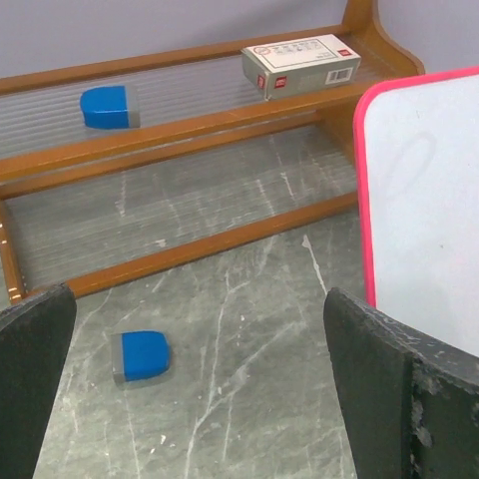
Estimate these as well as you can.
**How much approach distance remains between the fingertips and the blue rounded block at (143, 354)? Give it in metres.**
0.092 metres.

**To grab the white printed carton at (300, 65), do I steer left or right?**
Right.

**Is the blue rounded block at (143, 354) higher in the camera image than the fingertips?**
No.

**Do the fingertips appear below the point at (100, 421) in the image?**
No.

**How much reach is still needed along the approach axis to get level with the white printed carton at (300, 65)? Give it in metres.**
0.333 metres.

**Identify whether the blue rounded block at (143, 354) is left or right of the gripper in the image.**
Left.

